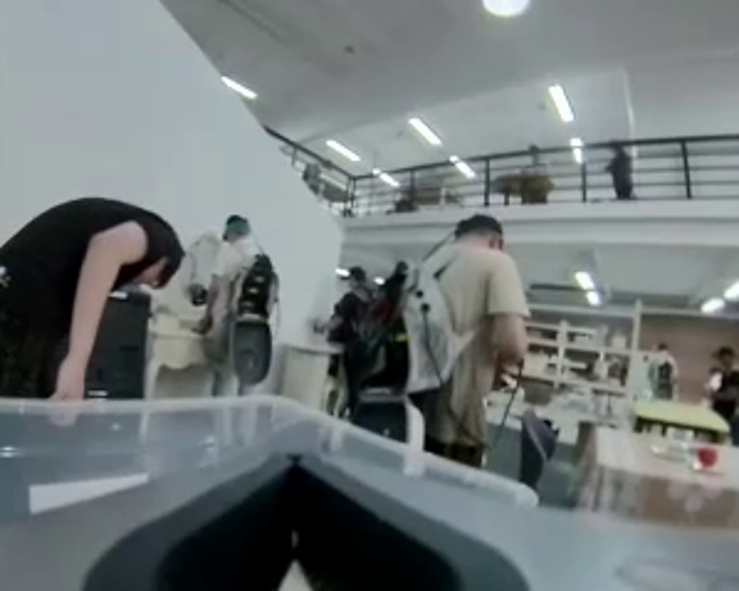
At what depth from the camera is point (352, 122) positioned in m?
8.57

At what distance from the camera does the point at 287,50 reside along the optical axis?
6.32 m

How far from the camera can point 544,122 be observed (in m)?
7.65

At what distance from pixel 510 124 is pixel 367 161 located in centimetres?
407.4

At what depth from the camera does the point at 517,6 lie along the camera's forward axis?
3.80 meters

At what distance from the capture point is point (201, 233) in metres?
2.90

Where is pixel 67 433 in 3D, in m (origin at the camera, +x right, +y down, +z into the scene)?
(-0.343, 0.172, 0.335)

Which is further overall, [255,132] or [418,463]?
[255,132]

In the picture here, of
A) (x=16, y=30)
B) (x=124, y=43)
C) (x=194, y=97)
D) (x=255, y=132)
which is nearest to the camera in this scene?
(x=16, y=30)

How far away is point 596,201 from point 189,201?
4.82 meters

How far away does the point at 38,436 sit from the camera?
305 mm

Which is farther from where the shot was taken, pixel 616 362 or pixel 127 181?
pixel 616 362

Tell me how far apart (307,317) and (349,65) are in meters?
5.53

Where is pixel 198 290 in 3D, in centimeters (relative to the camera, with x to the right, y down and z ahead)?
(-141.7, -3.2, 289.1)

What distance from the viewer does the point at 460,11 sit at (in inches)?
204.21

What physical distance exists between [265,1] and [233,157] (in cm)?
424.9

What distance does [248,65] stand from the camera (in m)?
6.74

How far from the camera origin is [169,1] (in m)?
4.81

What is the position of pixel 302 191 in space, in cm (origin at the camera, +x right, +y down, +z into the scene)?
(-69.9, -112.9, 388.3)

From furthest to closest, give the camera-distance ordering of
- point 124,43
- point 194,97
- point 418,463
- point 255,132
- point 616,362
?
point 616,362, point 255,132, point 194,97, point 124,43, point 418,463

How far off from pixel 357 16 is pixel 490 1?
2667mm

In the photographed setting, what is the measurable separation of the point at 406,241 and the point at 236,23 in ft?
16.69

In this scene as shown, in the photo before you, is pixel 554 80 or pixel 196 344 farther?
pixel 554 80
